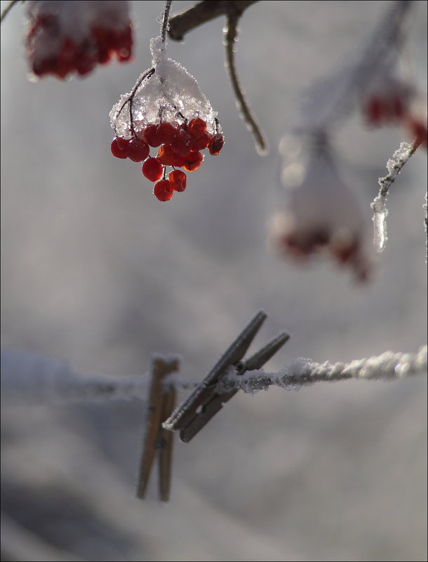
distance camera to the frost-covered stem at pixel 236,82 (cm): 31.2
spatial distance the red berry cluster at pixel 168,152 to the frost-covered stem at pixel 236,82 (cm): 5.7
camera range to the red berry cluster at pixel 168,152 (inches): 14.0
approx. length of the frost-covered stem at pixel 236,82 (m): 0.058
